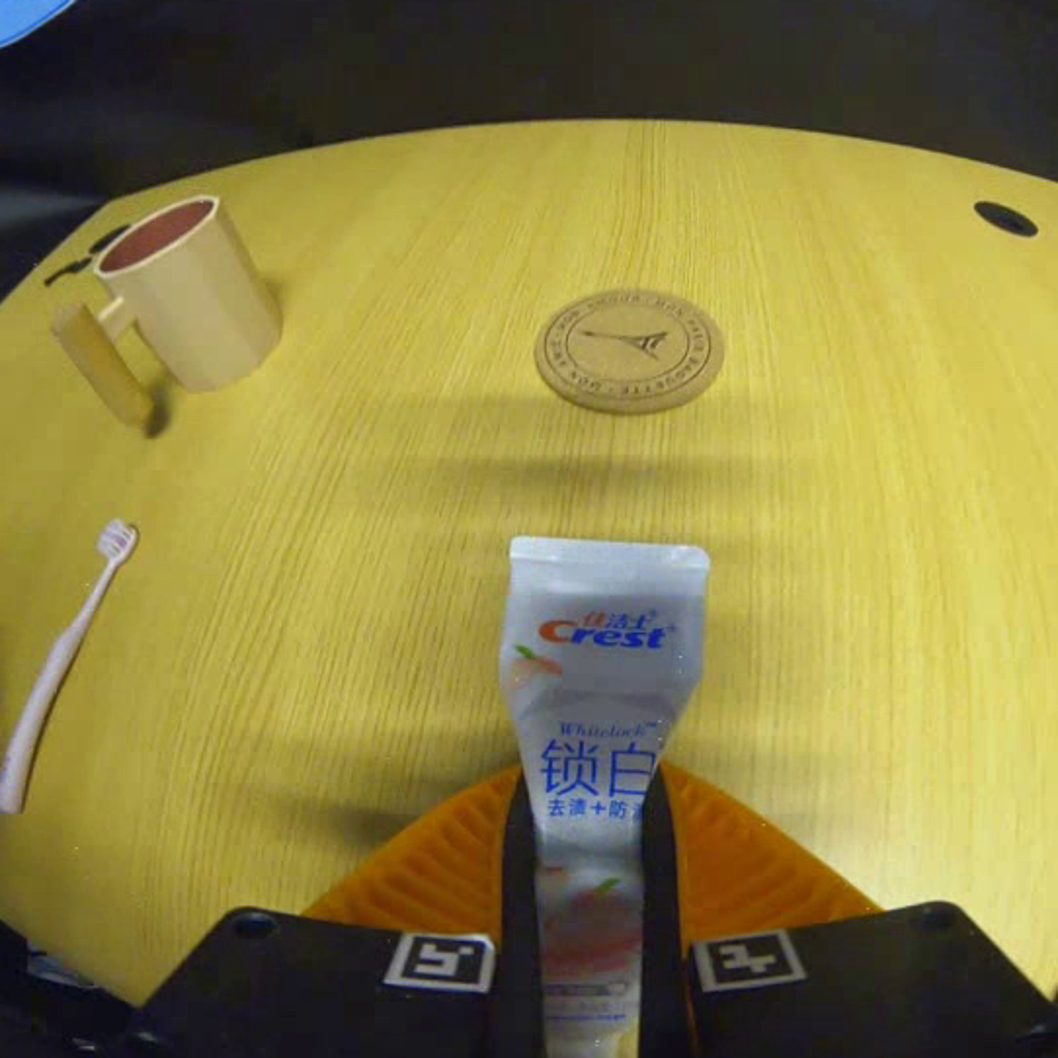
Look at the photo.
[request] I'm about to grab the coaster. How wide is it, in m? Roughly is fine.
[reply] 0.09 m
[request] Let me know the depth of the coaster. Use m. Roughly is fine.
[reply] 0.30 m
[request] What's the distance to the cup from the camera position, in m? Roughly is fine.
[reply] 0.27 m
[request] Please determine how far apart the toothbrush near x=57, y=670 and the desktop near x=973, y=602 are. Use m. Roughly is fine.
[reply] 0.41 m
